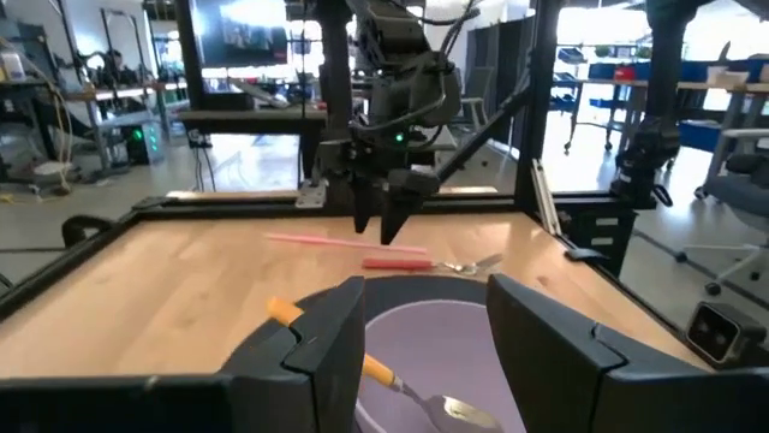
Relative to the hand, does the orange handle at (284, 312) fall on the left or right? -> Easy: left.
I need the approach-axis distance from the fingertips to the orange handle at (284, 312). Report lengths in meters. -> Still 0.094 m.
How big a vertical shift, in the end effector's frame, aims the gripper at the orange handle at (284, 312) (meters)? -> Offset is 0.069 m down.
